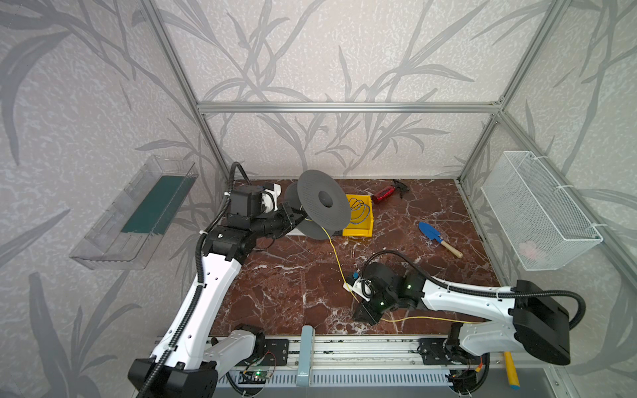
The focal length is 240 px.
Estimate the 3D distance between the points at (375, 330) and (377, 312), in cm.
15.5
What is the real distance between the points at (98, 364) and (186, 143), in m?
0.707
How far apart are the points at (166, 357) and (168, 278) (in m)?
0.556
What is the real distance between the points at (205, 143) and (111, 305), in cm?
67.6
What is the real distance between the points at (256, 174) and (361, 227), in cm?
62.4
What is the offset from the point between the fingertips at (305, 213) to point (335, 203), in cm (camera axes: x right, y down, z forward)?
8.8, -2.9, 2.2
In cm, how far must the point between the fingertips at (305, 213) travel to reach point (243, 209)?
22.1
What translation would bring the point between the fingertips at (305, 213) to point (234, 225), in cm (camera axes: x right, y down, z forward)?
-13.0, 1.4, -17.9
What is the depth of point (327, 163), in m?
1.211
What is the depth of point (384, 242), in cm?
101.0
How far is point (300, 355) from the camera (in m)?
0.700
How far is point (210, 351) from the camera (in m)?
0.507
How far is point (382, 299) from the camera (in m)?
0.672
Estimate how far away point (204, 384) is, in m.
0.405
